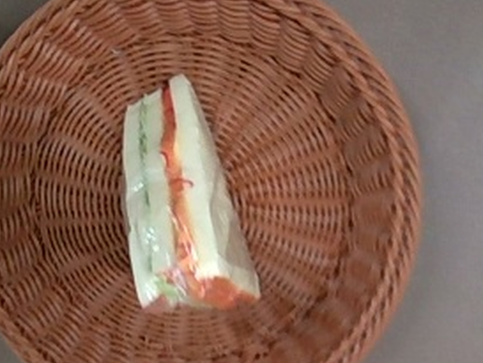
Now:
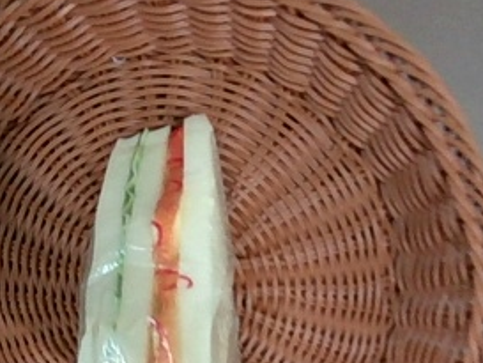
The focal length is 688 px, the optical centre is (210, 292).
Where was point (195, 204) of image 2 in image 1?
[186, 133]
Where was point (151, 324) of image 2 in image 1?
[170, 212]
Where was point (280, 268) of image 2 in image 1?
[259, 171]
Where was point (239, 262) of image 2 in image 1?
[230, 173]
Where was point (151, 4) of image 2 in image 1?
[129, 7]
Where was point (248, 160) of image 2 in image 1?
[221, 99]
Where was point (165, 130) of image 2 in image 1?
[158, 91]
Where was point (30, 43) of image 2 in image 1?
[55, 53]
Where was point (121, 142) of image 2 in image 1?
[130, 107]
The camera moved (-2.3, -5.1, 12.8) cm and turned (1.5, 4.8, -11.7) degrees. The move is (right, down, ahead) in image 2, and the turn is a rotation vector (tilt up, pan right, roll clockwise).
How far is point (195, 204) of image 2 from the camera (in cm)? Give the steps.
Match in image 1: (186, 133)
Lens distortion: small
Corrected for the turn = (186, 133) rotated by (-1.5, -4.8, 11.7) degrees = (160, 144)
Disparity in y = 144 - 204 = -60 px
Pixels from centre = 144 - 292 = -148 px
Depth = (focal length * move down - pixels from centre * move ahead) / disparity = (688 * (-5.1) - (-148) * 12.8) / (-60) = (-3508.8 - (-1894.4)) / (-60) = -1614.4 / (-60) = 26.9 cm
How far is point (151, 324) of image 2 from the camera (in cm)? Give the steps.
Match in image 1: (170, 212)
Lens distortion: small
Corrected for the turn = (170, 212) rotated by (-1.5, -4.8, 11.7) degrees = (128, 217)
Disparity in y = 217 - 324 = -107 px
Pixels from centre = 217 - 292 = -75 px
Depth = (focal length * move down - pixels from centre * move ahead) / disparity = (688 * (-5.1) - (-75) * 12.8) / (-107) = (-3508.8 - (-960)) / (-107) = -2548.8 / (-107) = 23.8 cm
